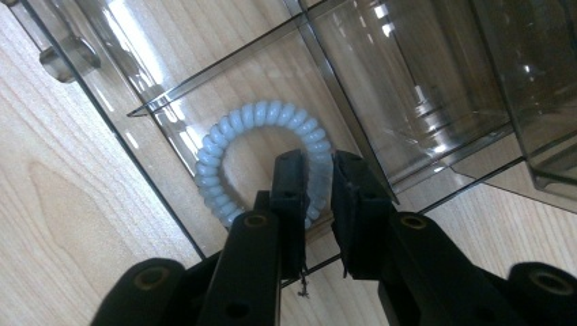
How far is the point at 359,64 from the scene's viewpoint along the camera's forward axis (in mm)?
113

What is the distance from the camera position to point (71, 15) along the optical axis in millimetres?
100

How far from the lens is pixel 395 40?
0.370ft

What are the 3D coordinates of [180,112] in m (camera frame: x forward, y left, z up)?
(0.111, 0.040, 0.019)

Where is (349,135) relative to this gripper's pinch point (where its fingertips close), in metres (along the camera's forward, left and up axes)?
(0.007, -0.016, 0.018)

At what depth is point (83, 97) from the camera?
0.107 meters

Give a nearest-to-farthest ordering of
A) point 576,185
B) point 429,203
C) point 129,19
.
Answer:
1. point 576,185
2. point 129,19
3. point 429,203

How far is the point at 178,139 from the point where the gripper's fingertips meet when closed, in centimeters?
5.3

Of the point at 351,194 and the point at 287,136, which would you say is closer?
the point at 351,194

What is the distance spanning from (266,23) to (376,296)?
128mm

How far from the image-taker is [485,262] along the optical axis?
14.0cm

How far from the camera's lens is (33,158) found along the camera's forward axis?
0.109 meters

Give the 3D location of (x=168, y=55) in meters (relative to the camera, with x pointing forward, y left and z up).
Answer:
(0.106, 0.043, 0.039)

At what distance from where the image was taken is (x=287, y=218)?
7.6 centimetres

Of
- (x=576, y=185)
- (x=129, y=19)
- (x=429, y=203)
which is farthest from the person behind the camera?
(x=429, y=203)

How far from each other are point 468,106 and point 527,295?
0.089 m

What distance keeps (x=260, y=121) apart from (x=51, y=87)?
0.251ft

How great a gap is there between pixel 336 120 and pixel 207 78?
0.052 meters

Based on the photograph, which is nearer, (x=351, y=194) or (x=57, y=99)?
(x=351, y=194)

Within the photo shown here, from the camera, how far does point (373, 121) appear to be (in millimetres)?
119

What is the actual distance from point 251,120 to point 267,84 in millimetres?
19

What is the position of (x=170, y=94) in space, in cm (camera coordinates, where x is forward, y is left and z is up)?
(10.9, 4.3, 2.5)

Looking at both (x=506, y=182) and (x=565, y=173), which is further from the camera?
(x=506, y=182)

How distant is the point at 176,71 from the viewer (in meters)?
0.108

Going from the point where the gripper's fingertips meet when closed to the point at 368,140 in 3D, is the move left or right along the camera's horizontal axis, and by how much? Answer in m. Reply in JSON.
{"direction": "right", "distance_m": 0.024}

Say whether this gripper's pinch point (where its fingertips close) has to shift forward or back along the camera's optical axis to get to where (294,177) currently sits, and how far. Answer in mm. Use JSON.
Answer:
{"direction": "back", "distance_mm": 29}
